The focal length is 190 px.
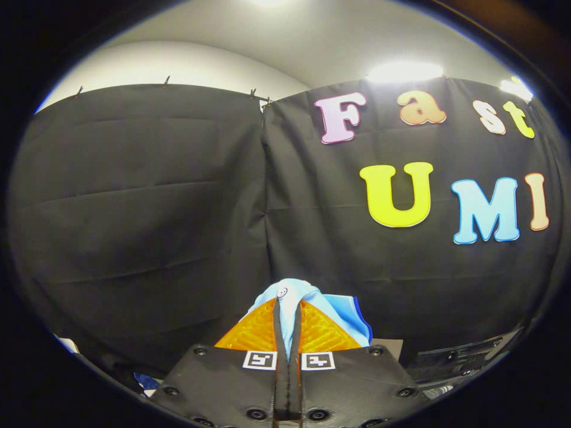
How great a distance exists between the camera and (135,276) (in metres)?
0.544

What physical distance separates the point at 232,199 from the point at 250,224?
160 mm

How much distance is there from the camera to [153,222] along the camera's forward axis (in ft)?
1.983

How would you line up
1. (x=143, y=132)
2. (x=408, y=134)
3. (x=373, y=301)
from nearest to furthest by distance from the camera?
(x=143, y=132)
(x=408, y=134)
(x=373, y=301)

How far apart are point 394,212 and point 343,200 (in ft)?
0.767

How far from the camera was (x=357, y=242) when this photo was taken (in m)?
0.813

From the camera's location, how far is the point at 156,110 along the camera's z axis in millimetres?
619

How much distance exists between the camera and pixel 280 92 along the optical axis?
5.848ft

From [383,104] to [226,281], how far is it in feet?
4.012

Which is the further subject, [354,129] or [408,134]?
[354,129]

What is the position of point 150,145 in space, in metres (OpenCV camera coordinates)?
(-0.557, -0.330, 0.610)

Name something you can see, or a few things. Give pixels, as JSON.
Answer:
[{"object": "pale wall", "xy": [174, 62]}, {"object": "bright light", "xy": [404, 72]}, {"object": "small white button", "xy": [282, 292]}]

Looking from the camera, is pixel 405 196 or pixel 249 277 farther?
pixel 249 277

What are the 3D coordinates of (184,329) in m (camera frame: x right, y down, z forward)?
(-0.478, 0.597, 0.654)

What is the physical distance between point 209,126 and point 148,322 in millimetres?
1070

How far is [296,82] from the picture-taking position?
6.830 ft

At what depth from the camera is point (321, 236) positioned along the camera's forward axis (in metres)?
0.886

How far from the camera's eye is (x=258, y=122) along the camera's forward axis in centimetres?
103.1
